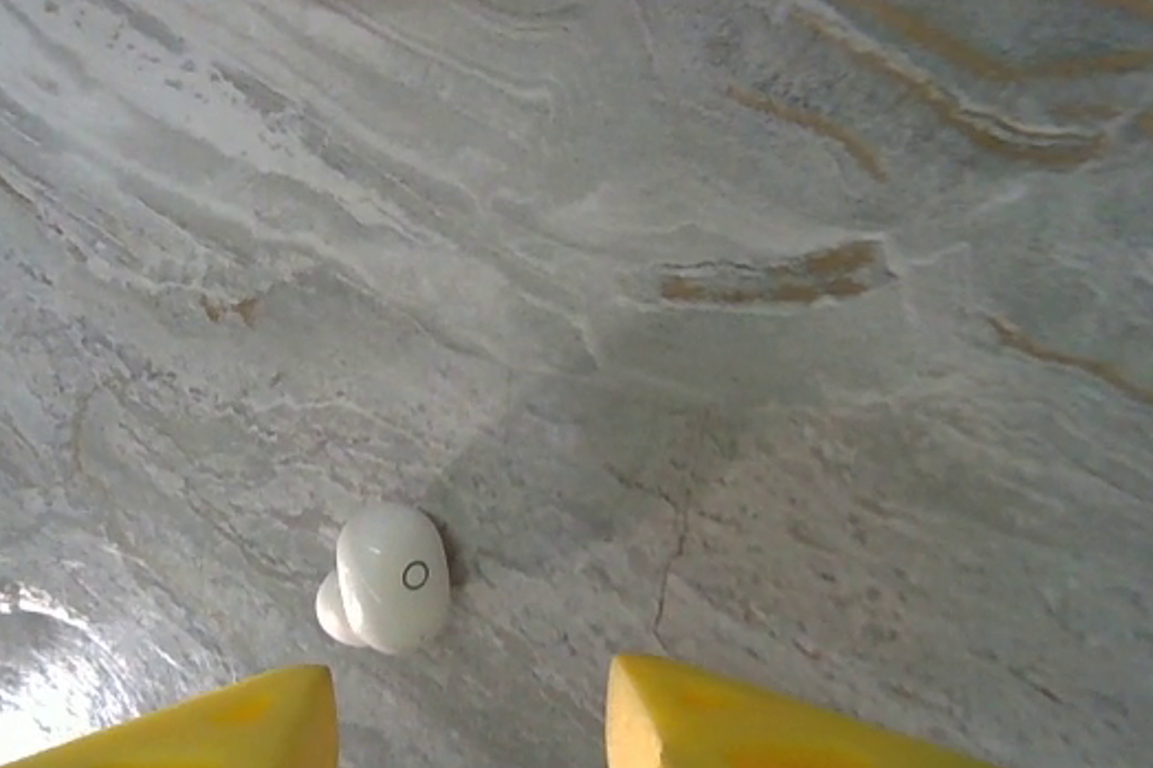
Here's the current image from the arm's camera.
> Width of the small white rounded plastic earbud at (394, 573) please.
~1.6 centimetres
